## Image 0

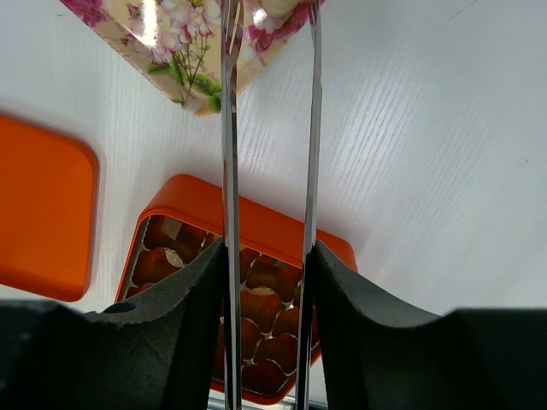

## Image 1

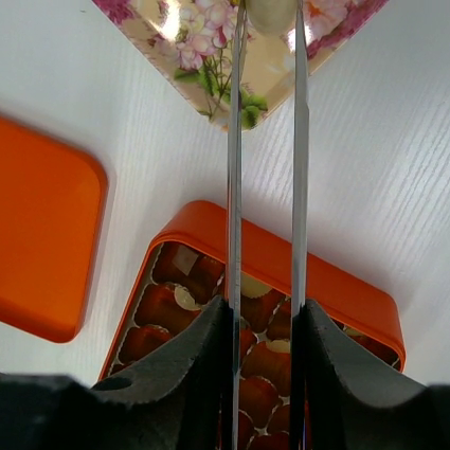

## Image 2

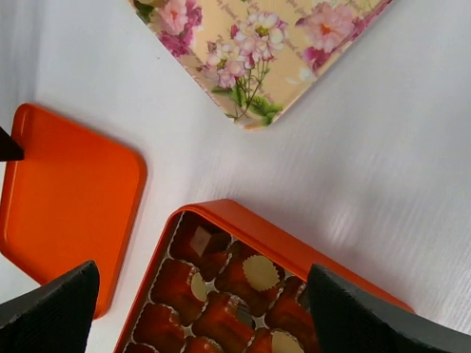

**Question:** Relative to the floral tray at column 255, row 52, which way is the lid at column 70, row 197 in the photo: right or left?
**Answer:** left

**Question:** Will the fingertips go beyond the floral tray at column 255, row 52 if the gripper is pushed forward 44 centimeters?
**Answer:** yes

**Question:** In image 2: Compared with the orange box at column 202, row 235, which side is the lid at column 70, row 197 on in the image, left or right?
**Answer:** left

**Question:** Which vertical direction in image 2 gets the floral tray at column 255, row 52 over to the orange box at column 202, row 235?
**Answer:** down

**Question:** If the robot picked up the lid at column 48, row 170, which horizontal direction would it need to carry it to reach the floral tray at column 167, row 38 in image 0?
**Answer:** right

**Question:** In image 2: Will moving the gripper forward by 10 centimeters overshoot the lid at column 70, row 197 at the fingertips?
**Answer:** no

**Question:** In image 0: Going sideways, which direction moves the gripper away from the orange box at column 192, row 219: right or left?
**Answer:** right

